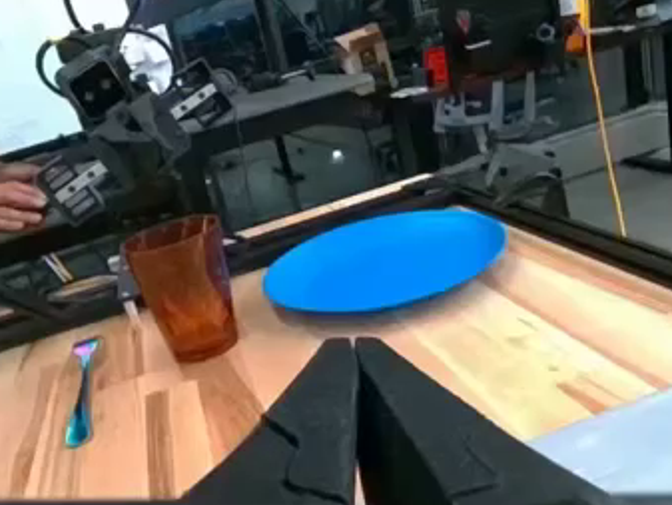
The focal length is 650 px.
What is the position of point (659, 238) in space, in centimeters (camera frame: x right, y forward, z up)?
(128.7, 265.3, 5.6)

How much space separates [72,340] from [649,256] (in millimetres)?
572

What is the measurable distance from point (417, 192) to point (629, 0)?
7.962ft

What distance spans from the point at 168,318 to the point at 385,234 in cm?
28.4

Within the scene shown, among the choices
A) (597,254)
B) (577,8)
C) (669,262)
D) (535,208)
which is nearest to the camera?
(669,262)

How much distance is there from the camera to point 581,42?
8.269 feet

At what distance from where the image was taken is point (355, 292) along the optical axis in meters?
0.630

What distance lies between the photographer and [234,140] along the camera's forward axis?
3.687 feet

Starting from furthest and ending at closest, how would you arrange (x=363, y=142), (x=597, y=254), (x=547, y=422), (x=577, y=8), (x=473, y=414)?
(x=363, y=142), (x=577, y=8), (x=597, y=254), (x=547, y=422), (x=473, y=414)

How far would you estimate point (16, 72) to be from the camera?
3.113 metres

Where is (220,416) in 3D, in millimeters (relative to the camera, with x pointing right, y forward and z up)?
(-87, 482, -123)

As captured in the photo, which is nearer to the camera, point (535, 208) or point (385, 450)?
point (385, 450)

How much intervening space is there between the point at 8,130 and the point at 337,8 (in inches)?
72.65

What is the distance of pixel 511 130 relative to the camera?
370.1cm

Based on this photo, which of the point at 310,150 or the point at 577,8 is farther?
the point at 310,150

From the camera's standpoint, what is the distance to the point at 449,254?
0.656 m

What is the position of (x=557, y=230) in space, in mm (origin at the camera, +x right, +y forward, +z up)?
(219, 656, 22)

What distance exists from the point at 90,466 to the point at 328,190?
3352 mm

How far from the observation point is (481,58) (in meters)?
2.389

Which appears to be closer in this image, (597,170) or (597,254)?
(597,254)

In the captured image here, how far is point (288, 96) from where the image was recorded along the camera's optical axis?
1235mm

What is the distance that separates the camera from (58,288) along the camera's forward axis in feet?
2.758

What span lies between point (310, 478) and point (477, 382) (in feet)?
1.342
